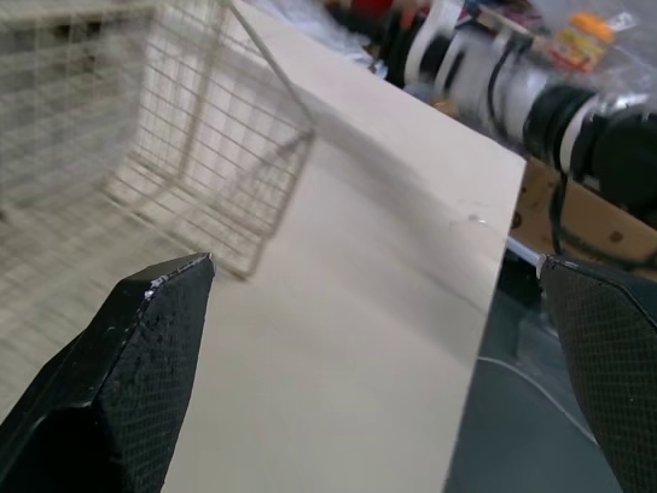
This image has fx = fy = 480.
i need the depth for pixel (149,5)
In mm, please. 172mm
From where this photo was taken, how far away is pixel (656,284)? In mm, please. 76mm
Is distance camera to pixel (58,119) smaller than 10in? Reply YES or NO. YES
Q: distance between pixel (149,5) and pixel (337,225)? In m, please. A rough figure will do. 0.22m
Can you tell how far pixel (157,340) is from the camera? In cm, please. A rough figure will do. 7cm
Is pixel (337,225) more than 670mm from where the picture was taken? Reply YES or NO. NO
